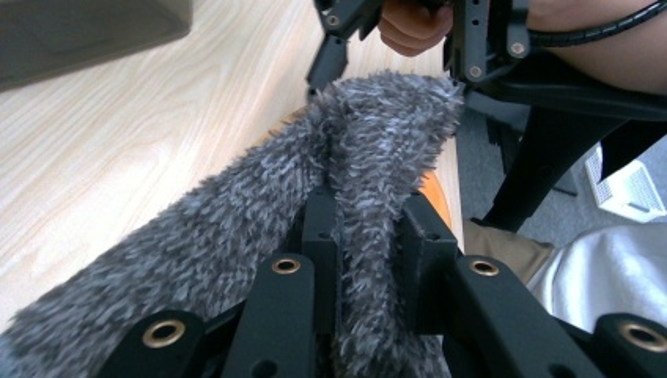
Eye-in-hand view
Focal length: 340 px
Between point (348, 145) and point (584, 292), which is nearer the lens?
point (348, 145)
What depth would a depth sensor at the camera report for point (327, 32)?
16.1 cm
Quick one: depth of point (324, 79)?
16.0 cm
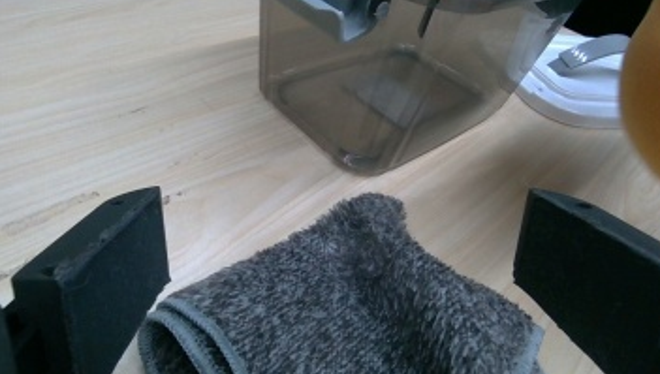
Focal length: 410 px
Between point (591, 162) and point (489, 341), which is nearer the lens?
point (489, 341)
What depth would a depth sensor at the camera report for point (653, 49)?
16.0 cm
Quick one: depth of point (435, 250)?
24.2 cm
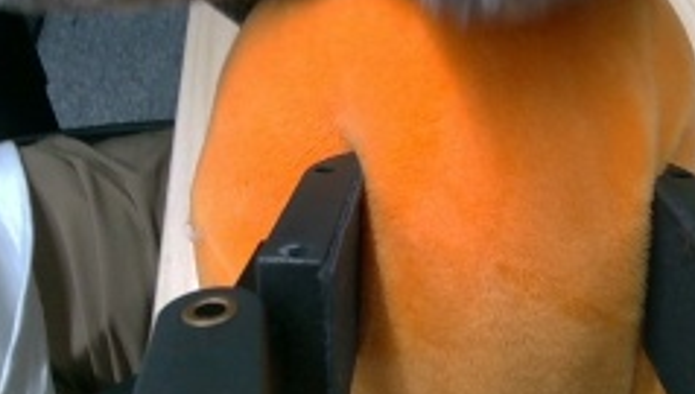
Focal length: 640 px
Between point (252, 106) and point (457, 141), which is nearer the lens?
point (457, 141)
What depth would a depth sensor at the camera report for point (100, 121)?
114.6 cm
Quick one: depth of point (220, 161)?
11.2 cm
